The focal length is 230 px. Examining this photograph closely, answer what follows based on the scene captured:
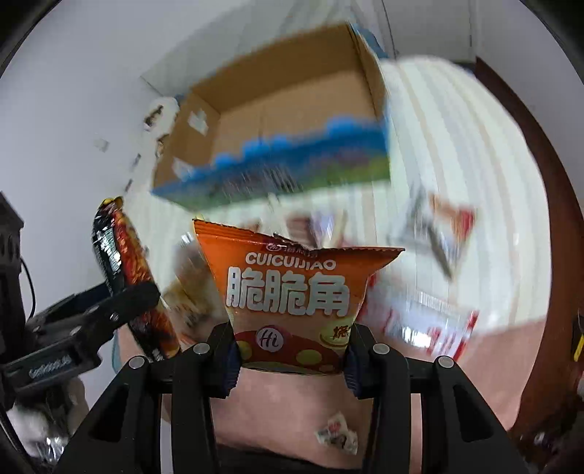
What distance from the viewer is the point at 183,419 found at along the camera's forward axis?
44mm

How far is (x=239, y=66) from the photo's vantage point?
302 mm

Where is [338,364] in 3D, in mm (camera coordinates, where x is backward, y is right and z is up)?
(-85, 19, -50)

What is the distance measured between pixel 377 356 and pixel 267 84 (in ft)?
1.522

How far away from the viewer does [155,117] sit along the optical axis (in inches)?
38.26

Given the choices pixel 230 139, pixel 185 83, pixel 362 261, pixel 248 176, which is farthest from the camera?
pixel 185 83

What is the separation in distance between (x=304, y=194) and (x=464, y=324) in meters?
0.242

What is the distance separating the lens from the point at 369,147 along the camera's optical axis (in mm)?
188

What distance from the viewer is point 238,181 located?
265 millimetres

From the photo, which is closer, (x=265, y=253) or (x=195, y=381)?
(x=195, y=381)

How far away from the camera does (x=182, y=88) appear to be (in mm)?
1125

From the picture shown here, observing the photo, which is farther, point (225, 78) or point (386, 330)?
point (225, 78)

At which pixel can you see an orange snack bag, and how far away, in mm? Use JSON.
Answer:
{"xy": [292, 299], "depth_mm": 83}

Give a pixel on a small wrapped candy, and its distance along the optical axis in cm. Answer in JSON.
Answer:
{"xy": [338, 436], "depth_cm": 19.7}

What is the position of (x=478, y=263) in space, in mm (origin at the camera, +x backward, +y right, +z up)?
(-167, 185, -15)

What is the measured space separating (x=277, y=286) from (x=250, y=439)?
13.07 inches

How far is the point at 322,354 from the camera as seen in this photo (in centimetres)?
8.5

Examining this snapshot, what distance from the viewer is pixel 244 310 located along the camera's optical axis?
84 millimetres

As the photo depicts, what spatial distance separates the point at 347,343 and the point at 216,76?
469 mm
